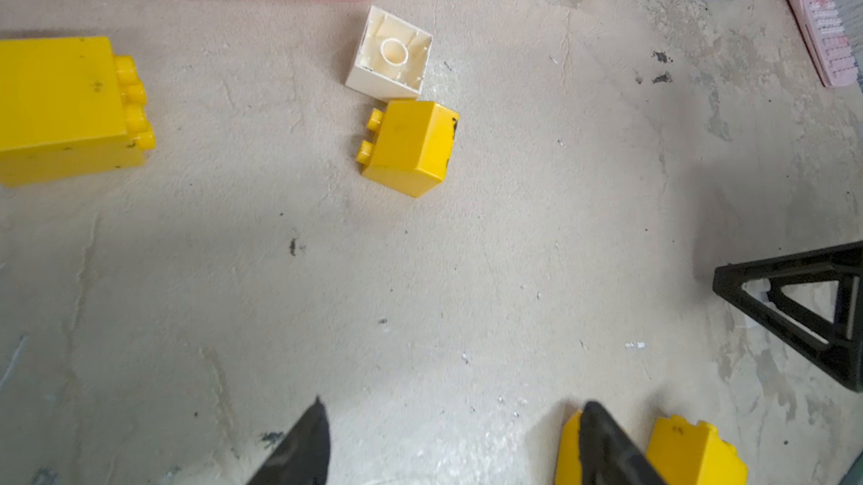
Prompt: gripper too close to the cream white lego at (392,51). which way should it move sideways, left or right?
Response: right

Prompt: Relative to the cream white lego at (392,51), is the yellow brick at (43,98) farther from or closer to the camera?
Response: closer

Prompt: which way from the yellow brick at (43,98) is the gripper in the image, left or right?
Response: right

